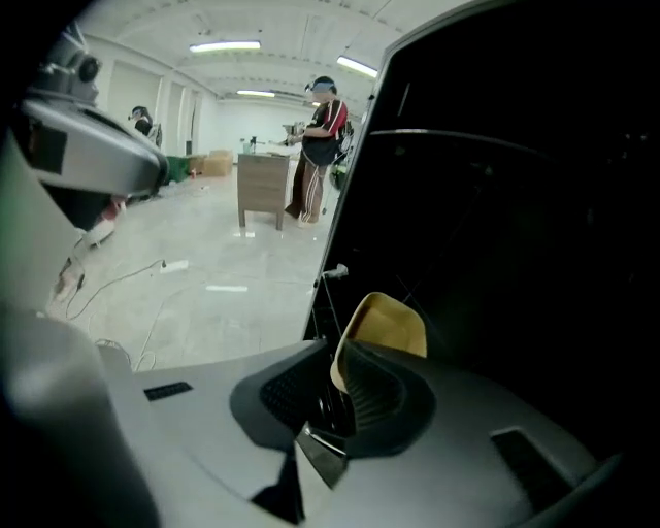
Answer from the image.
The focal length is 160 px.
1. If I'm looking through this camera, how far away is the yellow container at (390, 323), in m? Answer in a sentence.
The depth is 0.26 m.
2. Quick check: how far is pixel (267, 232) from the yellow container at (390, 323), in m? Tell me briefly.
Best guess: 1.57 m.
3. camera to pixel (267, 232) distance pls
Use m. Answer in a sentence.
I'd estimate 1.54 m.
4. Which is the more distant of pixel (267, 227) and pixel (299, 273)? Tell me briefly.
Farther: pixel (267, 227)
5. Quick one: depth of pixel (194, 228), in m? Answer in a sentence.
That's 1.30 m.
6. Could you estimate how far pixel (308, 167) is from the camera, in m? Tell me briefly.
Close to 1.41 m.
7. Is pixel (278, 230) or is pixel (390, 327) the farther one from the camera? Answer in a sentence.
It's pixel (278, 230).
